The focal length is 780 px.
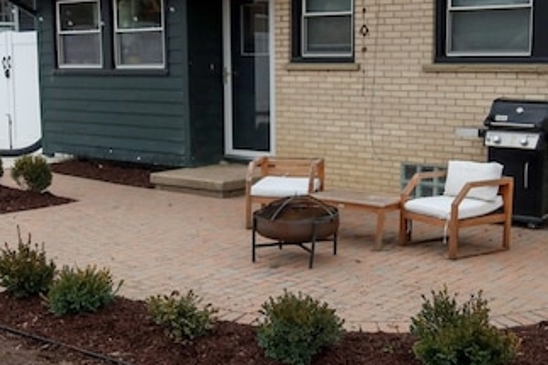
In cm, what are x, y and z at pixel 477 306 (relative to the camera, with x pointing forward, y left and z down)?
(397, -104, 63)

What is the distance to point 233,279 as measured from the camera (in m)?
5.68

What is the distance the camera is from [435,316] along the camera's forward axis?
401 cm

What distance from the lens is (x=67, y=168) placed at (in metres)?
11.4

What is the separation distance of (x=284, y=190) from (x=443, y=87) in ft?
6.98

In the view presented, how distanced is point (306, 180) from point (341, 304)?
2608mm

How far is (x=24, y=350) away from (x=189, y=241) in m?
2.50

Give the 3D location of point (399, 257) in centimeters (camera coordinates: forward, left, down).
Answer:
(624, -100, 59)

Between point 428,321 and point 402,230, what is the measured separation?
260 cm

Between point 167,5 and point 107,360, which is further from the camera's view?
point 167,5

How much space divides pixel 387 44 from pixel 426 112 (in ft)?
2.84

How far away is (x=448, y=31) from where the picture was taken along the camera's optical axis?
26.2 feet

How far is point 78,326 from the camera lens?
4.73m

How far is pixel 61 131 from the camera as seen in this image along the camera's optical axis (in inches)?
471

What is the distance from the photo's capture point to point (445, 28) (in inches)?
315

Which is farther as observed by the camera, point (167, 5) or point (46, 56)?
point (46, 56)

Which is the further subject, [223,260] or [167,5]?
[167,5]

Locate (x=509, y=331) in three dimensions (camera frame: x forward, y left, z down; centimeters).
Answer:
(416, -126, 79)

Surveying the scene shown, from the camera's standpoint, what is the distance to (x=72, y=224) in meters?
7.78

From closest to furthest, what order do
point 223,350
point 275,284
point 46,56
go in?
1. point 223,350
2. point 275,284
3. point 46,56

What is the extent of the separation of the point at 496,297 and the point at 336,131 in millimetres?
4073

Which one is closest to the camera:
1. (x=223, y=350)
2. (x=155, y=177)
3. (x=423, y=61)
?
(x=223, y=350)

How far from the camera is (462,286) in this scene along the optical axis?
5.43 meters
